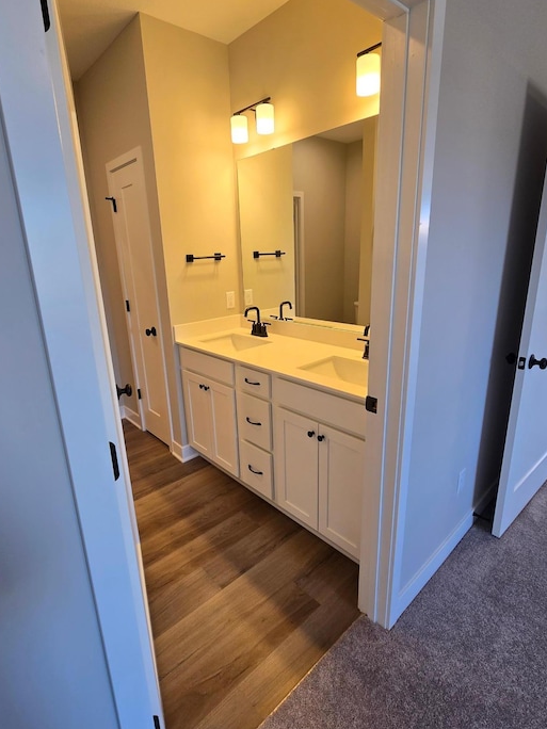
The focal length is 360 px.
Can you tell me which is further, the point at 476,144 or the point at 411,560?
the point at 411,560

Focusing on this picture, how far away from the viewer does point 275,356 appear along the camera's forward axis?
6.82 ft

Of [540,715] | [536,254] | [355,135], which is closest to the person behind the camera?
[540,715]

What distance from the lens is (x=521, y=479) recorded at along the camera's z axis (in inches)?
80.2

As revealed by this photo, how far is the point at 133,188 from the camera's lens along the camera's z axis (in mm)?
2440

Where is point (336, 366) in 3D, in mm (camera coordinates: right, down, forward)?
(341, 3, 2018)

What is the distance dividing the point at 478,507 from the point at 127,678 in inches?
78.5

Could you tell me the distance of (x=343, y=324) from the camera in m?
2.27

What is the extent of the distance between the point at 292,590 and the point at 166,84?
2.84m

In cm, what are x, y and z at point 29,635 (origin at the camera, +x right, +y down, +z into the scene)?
(-39, 43, 58)

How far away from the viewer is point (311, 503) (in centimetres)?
186

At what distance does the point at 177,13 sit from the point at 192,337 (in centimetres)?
189

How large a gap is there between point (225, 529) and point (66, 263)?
6.16 feet

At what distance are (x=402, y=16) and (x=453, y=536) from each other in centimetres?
210

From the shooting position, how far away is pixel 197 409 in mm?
2499

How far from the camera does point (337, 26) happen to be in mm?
1784

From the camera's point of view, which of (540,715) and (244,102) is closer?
(540,715)

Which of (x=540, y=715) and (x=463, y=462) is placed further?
(x=463, y=462)

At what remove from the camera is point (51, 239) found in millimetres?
497

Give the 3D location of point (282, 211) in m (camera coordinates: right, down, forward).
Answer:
(0.05, -1.03, 2.40)

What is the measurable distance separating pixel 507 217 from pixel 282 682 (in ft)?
6.69

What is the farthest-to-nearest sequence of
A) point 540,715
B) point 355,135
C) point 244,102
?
1. point 244,102
2. point 355,135
3. point 540,715

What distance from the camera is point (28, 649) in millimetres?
584
